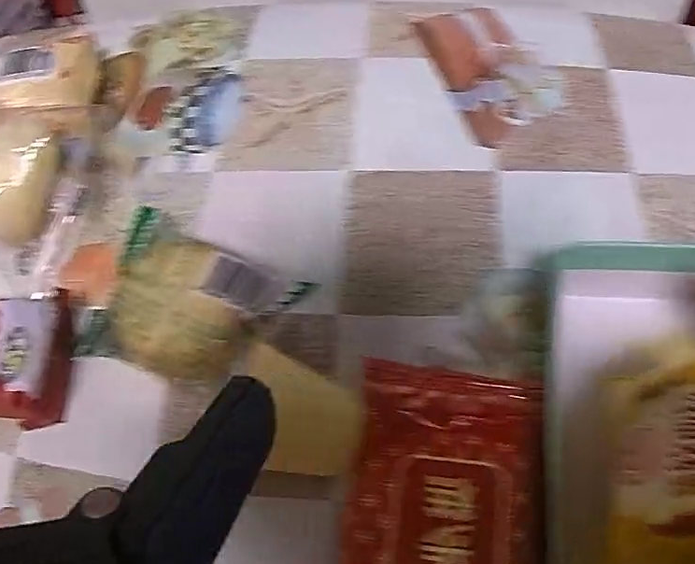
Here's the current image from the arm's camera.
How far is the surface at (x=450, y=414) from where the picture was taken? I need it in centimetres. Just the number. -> 17.6
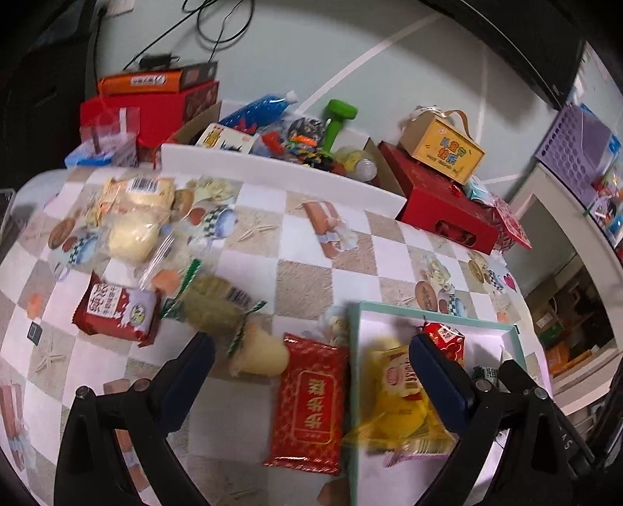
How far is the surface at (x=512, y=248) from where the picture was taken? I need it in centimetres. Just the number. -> 91.0
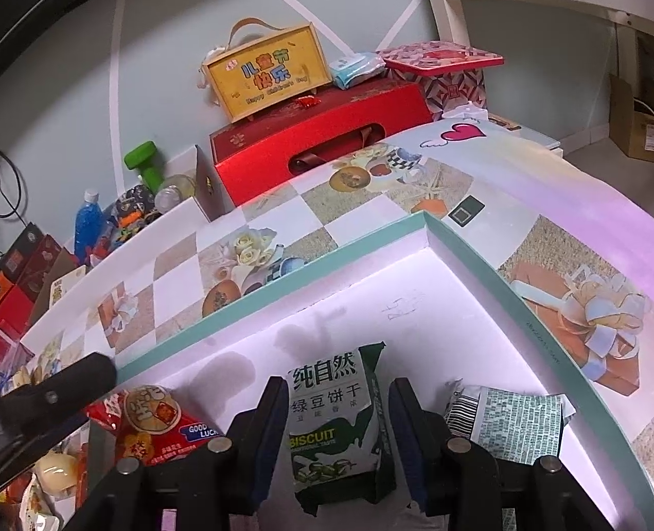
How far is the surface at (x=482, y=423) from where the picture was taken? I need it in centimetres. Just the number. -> 10.1
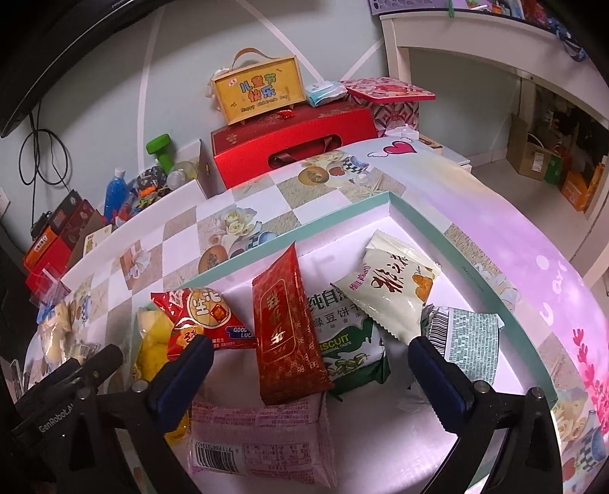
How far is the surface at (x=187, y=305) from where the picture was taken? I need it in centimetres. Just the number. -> 14.9
